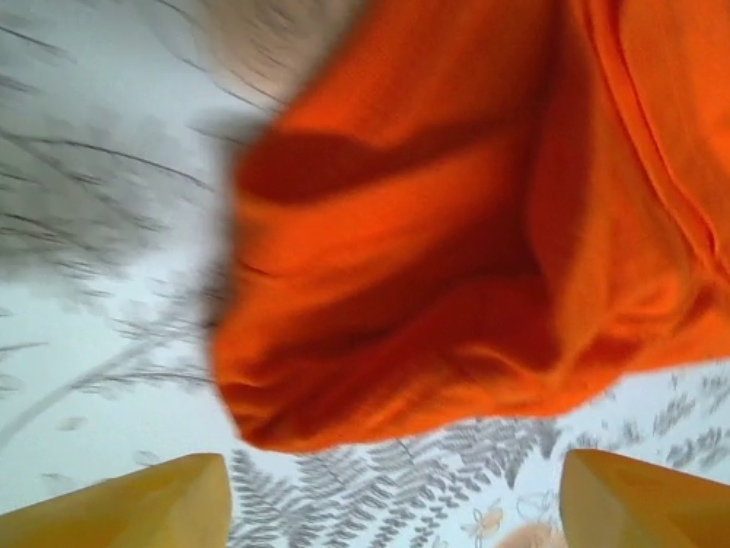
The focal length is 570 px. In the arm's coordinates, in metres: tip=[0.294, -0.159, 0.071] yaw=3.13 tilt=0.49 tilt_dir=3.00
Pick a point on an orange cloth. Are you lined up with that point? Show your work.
Orange cloth: pixel (557, 177)
Where the gripper would land: (289, 320)
Gap right in the picture ≈ 0.062 m
Gap up in the picture ≈ 0.029 m
Picture right, in the arm's axes = (cos(yaw), sin(yaw)) = (cos(3.13), sin(3.13)) = (-1.000, 0.012)
Picture up, in the arm's axes = (-sin(yaw), cos(yaw)) = (-0.012, -1.000)
Move = gap right * picture right + gap up * picture up = 0.062 * (-1.000, 0.012) + 0.029 * (-0.012, -1.000) = (-0.062, -0.028) m
New position = tip + move = (0.294, -0.159) + (-0.062, -0.028) = (0.232, -0.187) m
Length of the move = sqrt((-0.062)^2 + (-0.028)^2) = 0.068 m
Lined up (within 0.02 m)? 0.068 >= 0.02, so no
